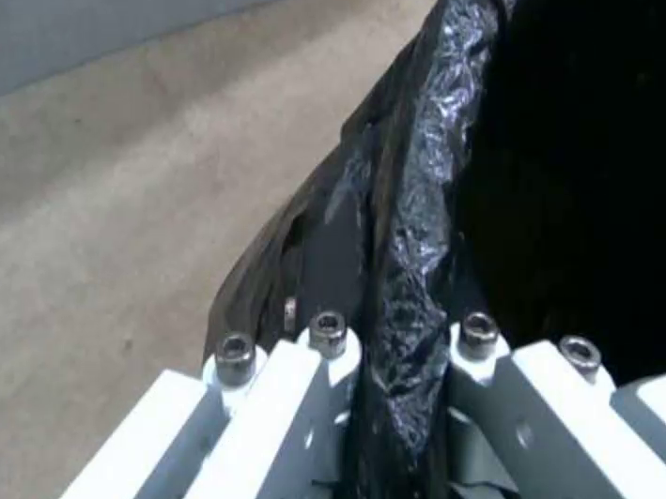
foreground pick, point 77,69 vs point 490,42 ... point 490,42
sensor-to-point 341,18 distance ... 62.4 cm
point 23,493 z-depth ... 36.5 cm
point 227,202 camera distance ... 49.0 cm
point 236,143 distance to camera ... 51.8 cm
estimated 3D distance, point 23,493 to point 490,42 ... 41.9 cm
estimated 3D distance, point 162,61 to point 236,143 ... 11.9 cm
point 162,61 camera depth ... 53.2 cm
